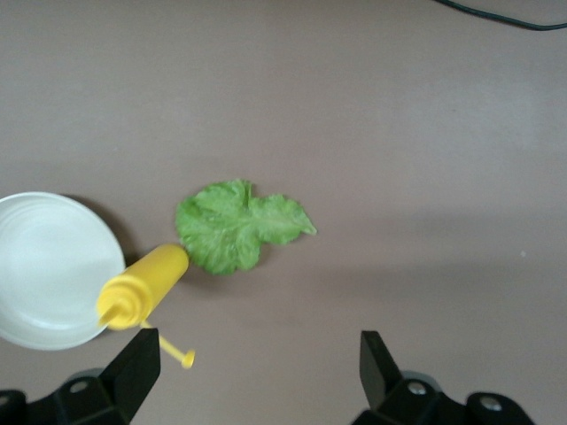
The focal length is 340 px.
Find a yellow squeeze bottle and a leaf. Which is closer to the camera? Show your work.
Yellow squeeze bottle: pixel (130, 296), depth: about 29.2 cm
Leaf: pixel (223, 223), depth: about 42.1 cm
Compare the depths: 29.2 < 42.1
Answer: yellow squeeze bottle
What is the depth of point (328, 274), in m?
0.446
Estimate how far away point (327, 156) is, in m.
0.422
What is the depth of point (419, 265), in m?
0.446
